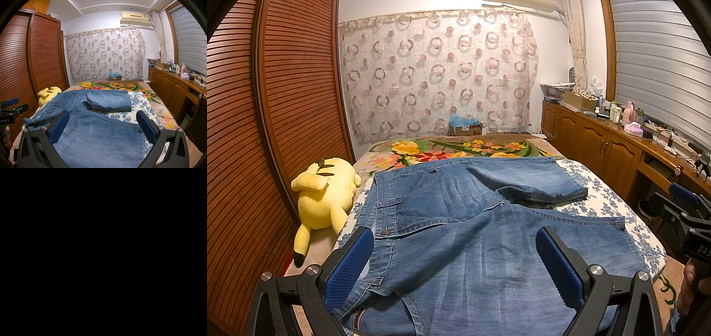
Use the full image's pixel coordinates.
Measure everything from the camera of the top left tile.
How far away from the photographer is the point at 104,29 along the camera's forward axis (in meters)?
1.818

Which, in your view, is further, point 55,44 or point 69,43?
point 69,43

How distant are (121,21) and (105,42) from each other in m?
0.759

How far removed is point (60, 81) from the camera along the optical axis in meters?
1.380

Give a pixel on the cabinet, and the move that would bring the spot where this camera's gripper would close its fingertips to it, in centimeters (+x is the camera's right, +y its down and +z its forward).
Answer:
(169,90), offset (120.7, -2.2, 98.2)

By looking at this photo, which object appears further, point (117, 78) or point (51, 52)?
point (117, 78)

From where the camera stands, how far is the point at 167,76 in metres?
1.184

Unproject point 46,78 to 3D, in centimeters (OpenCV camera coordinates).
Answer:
(-84.6, -17.0, 103.3)

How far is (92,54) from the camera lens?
2120 millimetres

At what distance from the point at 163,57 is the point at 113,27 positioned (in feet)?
5.007

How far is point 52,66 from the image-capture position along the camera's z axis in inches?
45.31

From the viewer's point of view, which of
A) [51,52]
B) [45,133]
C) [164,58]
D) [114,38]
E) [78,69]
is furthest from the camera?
[78,69]

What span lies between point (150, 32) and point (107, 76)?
72.29 inches

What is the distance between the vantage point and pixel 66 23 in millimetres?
1829

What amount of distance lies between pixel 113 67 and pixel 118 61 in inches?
7.87

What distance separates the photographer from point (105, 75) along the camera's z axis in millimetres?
2263

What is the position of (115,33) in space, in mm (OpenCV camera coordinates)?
(364, -1534, 1816)
